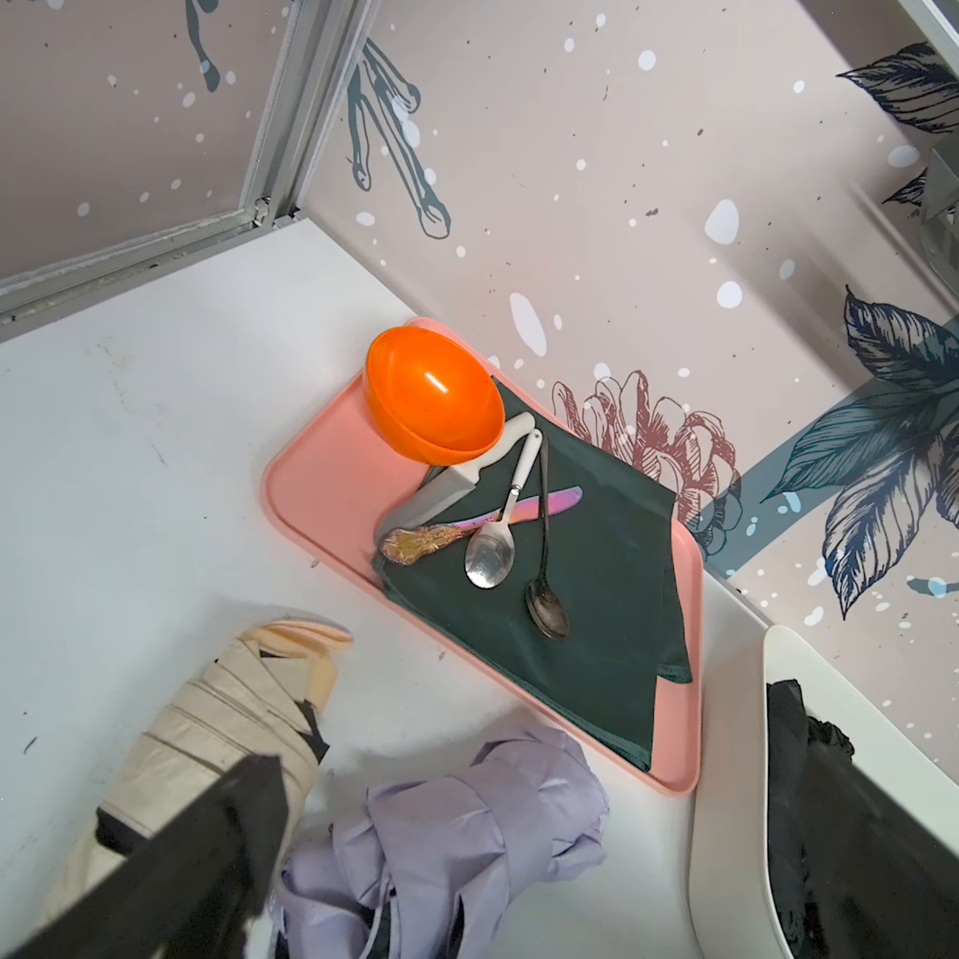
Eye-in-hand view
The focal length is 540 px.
- so is the handle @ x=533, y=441 within 200 mm of the fingertips in a straight line or what?
a) Yes
b) No
- b
- Does the gripper have to shift right to be in line with the orange bowl @ x=432, y=394, which stays put?
a) No
b) Yes
- a
